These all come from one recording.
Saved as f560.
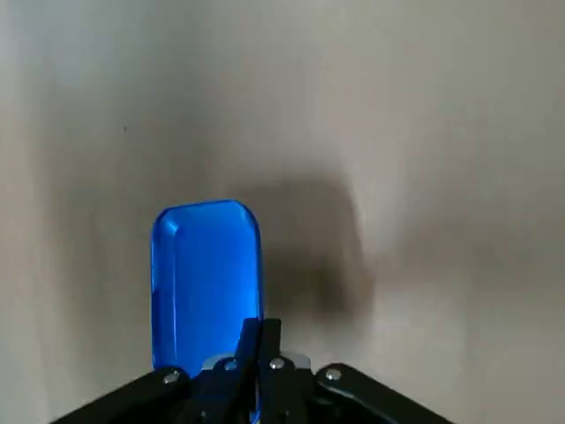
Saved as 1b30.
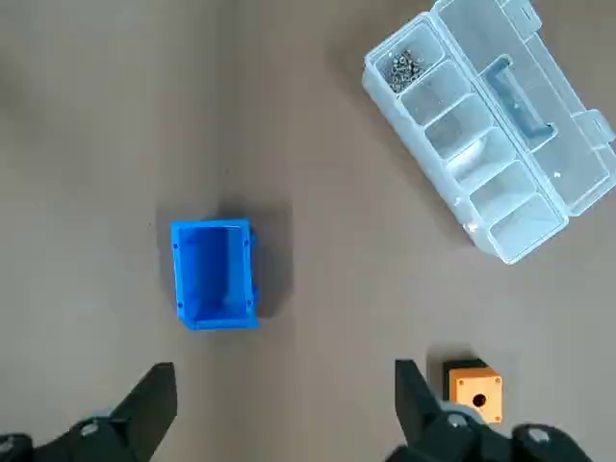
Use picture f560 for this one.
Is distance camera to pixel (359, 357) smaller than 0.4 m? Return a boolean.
true
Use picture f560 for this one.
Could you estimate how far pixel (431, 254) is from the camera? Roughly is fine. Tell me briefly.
About 0.16 m from the camera.
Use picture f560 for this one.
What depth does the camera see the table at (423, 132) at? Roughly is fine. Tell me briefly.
Looks like 0.16 m.
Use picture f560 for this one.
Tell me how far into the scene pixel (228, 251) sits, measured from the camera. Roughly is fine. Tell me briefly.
Approximately 0.17 m.
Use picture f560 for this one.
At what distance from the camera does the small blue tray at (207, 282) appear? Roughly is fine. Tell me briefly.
Around 0.17 m.
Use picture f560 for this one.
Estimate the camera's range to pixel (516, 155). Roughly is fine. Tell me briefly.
Maybe 0.14 m.
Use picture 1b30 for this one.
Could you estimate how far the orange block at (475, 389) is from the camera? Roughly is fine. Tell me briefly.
Maybe 0.58 m.
